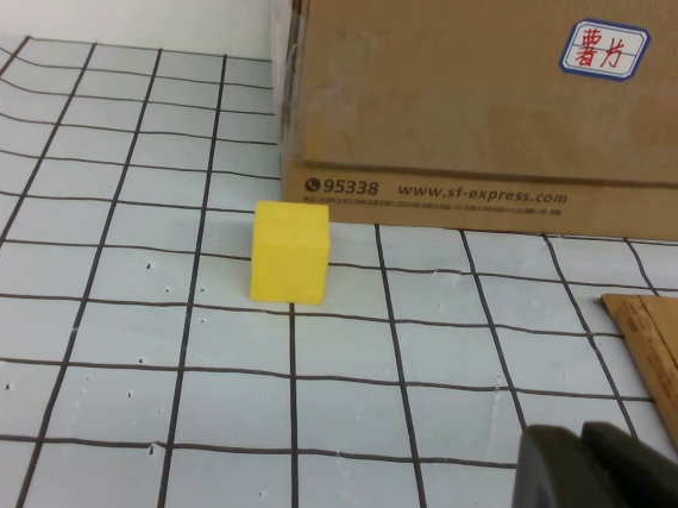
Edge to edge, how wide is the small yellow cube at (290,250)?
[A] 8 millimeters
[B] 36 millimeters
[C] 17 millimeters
B
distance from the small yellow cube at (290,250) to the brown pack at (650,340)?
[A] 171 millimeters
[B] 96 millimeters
A
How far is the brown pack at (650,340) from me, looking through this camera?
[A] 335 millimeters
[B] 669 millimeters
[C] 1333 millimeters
A
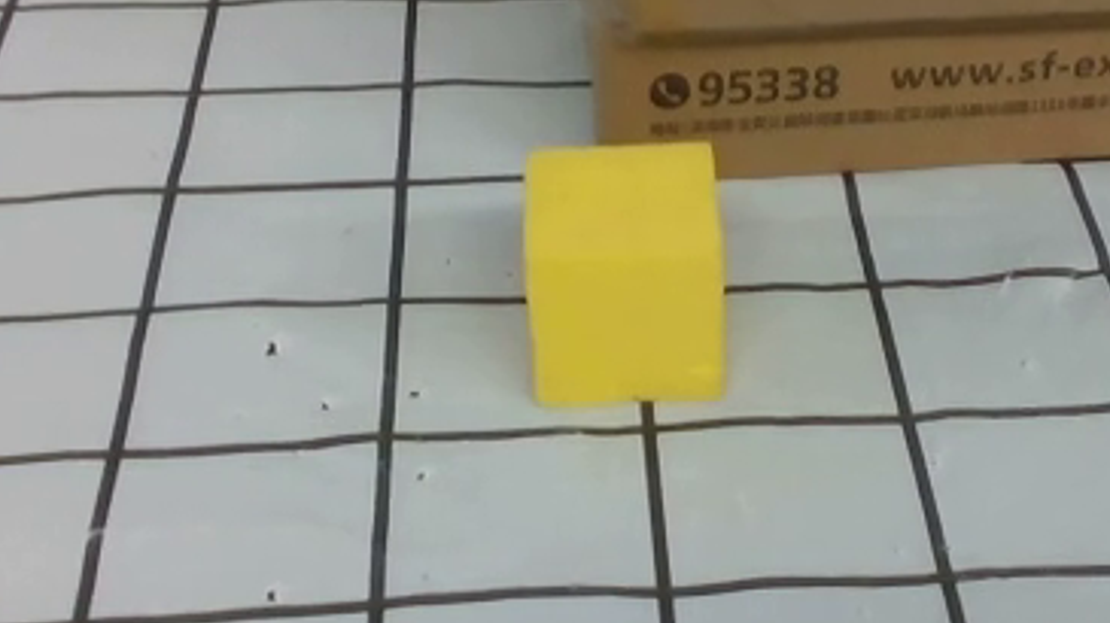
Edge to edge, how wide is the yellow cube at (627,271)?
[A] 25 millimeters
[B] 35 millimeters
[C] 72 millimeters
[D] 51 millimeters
B
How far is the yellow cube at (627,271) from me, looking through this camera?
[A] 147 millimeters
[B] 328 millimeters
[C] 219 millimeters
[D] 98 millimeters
B
